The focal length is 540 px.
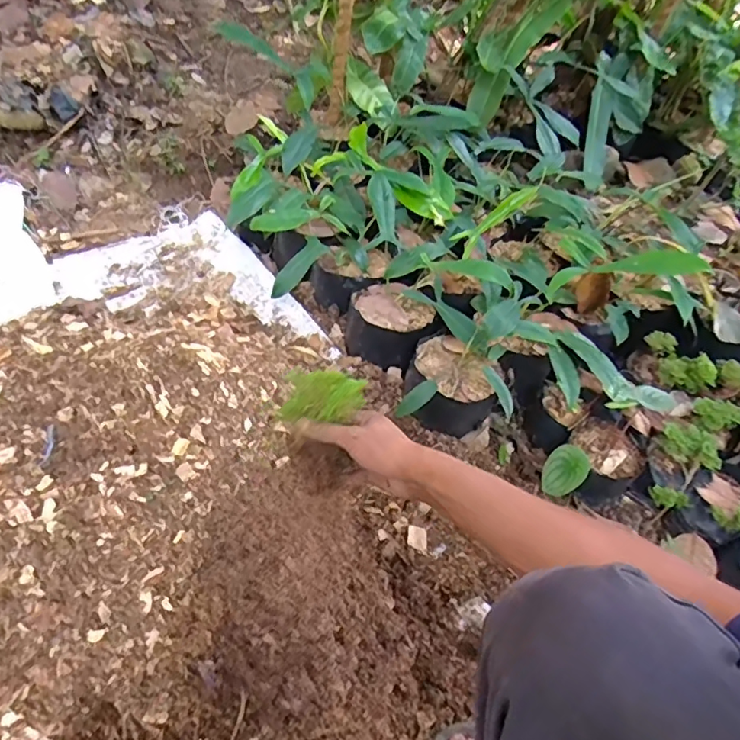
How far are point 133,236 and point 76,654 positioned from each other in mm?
907

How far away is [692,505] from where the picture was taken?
2.831 feet

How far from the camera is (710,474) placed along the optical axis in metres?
0.889

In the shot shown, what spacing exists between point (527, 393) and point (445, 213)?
37.8 centimetres

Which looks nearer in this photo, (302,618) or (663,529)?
(302,618)

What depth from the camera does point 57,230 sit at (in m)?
1.185

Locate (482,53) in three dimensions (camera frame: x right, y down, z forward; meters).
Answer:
(0.273, -0.767, 1.300)

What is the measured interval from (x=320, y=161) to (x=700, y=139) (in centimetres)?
124.8

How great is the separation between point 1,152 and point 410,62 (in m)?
0.962

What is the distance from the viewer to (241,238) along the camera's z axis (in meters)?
1.227

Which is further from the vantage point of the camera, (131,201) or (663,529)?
(131,201)

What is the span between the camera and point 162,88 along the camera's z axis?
139.9 cm

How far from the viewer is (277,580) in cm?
64.7

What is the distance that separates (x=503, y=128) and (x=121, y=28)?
1.078m

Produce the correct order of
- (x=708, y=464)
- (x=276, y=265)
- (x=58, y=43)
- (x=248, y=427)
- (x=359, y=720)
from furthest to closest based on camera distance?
(x=58, y=43) > (x=276, y=265) > (x=708, y=464) > (x=248, y=427) > (x=359, y=720)

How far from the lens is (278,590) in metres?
0.642

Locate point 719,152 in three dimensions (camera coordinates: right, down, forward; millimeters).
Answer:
(983, -612, 1506)

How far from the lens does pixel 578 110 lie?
170.5cm

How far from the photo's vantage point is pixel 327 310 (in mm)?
1068

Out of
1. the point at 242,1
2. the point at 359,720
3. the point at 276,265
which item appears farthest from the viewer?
the point at 242,1

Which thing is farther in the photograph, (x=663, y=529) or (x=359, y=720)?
(x=663, y=529)

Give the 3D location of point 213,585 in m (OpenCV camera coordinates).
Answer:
(-0.186, 0.257, 0.640)

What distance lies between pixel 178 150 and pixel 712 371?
4.195 ft
